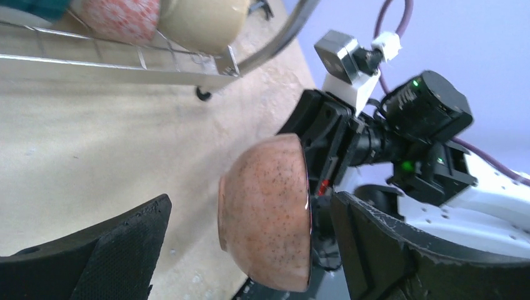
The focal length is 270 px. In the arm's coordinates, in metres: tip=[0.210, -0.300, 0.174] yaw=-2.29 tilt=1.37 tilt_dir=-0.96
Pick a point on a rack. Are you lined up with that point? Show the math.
Rack: at (30, 62)
Where the gripper would land if lowered vertically: (119, 227)
Gap right in the image ~ -0.103 m
Gap up in the image ~ 0.080 m
Image right, in the arm's axes = (cos(yaw), sin(yaw)) = (cos(-2.29), sin(-2.29)) = (-0.659, -0.752)
Image up, in the arm's axes = (-sin(yaw), cos(yaw)) = (0.752, -0.659)
Move = gap right * image right + gap up * image up = -0.103 * (-0.659, -0.752) + 0.080 * (0.752, -0.659) = (0.128, 0.025) m
Goal = tip + move = (0.210, -0.300) + (0.128, 0.025) = (0.338, -0.275) m
Length of the move = sqrt(0.128**2 + 0.025**2) = 0.130 m
Lined up (within 0.02 m)? 0.130 >= 0.02, so no
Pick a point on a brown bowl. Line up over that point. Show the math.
Brown bowl: at (264, 214)
Where the gripper would land if lowered vertically: (119, 227)
Gap right in the image ~ 0.030 m
Gap up in the image ~ -0.002 m
Image right, in the arm's axes = (cos(yaw), sin(yaw)) = (cos(-2.29), sin(-2.29)) = (-0.659, -0.752)
Image up, in the arm's axes = (-sin(yaw), cos(yaw)) = (0.752, -0.659)
Move = gap right * image right + gap up * image up = 0.030 * (-0.659, -0.752) + (-0.002) * (0.752, -0.659) = (-0.021, -0.021) m
Goal = tip + move = (0.210, -0.300) + (-0.021, -0.021) = (0.189, -0.321) m
Length of the move = sqrt((-0.021)**2 + (-0.021)**2) = 0.030 m
Already lined up (within 0.02 m)? 0.030 >= 0.02, so no
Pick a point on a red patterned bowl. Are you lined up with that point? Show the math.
Red patterned bowl: at (122, 19)
Where the gripper would land if lowered vertically: (119, 227)
Gap right in the image ~ -0.071 m
Gap up in the image ~ 0.127 m
Image right, in the arm's axes = (cos(yaw), sin(yaw)) = (cos(-2.29), sin(-2.29)) = (-0.659, -0.752)
Image up, in the arm's axes = (-sin(yaw), cos(yaw)) = (0.752, -0.659)
Move = gap right * image right + gap up * image up = -0.071 * (-0.659, -0.752) + 0.127 * (0.752, -0.659) = (0.142, -0.030) m
Goal = tip + move = (0.210, -0.300) + (0.142, -0.030) = (0.352, -0.330) m
Length of the move = sqrt(0.142**2 + (-0.030)**2) = 0.145 m
Lined up (within 0.02 m)? 0.145 >= 0.02, so no
